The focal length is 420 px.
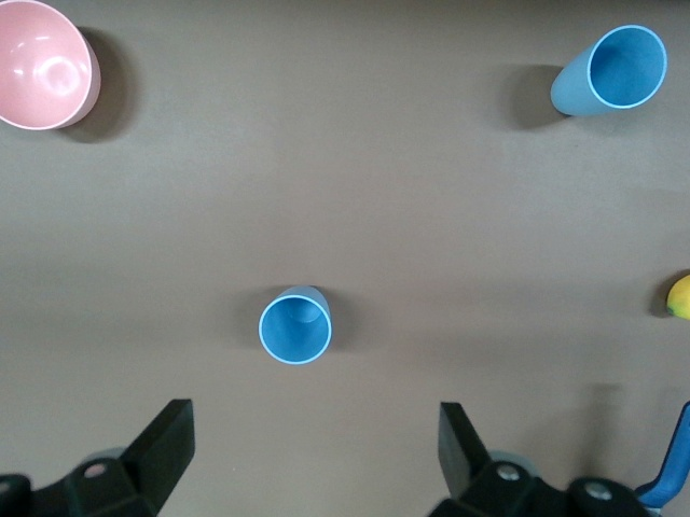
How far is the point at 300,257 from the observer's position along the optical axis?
0.541 meters

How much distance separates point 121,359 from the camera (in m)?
0.565

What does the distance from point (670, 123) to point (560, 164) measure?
0.142 m

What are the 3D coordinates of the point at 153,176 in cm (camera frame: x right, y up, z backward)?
(-24.6, 10.7, -52.5)

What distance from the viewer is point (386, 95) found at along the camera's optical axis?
0.508m

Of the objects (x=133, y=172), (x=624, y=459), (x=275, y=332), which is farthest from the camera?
(x=624, y=459)

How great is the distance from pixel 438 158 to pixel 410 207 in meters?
0.069

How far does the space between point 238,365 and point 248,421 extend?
83 millimetres

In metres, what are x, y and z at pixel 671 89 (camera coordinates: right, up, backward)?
(0.395, 0.209, -0.506)

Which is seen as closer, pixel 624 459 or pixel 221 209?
pixel 221 209

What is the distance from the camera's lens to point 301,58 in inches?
19.76

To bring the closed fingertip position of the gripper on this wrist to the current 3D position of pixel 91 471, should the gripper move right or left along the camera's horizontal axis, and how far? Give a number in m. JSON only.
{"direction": "left", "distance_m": 0.054}

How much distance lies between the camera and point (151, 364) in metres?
0.566

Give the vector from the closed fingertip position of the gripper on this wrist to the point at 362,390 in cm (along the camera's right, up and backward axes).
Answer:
(3.1, -11.8, -40.6)

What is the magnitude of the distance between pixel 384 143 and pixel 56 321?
49.5cm

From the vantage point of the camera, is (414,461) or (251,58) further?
(414,461)

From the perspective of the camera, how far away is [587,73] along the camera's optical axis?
414mm

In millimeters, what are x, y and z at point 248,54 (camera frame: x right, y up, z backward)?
(-120, 249, -501)

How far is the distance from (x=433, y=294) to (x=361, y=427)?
0.694ft

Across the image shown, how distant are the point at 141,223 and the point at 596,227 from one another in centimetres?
58.5

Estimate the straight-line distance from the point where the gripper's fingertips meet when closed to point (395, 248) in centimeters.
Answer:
38.8

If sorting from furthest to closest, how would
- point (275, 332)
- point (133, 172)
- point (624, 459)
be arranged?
point (624, 459) > point (133, 172) > point (275, 332)

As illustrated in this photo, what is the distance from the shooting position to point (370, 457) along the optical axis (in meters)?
0.587

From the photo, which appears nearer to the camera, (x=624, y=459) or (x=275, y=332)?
(x=275, y=332)

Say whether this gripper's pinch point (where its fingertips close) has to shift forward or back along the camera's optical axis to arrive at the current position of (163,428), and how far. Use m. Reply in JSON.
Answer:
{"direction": "back", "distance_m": 0.037}

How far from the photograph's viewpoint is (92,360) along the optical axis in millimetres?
565

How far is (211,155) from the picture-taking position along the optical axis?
521 mm
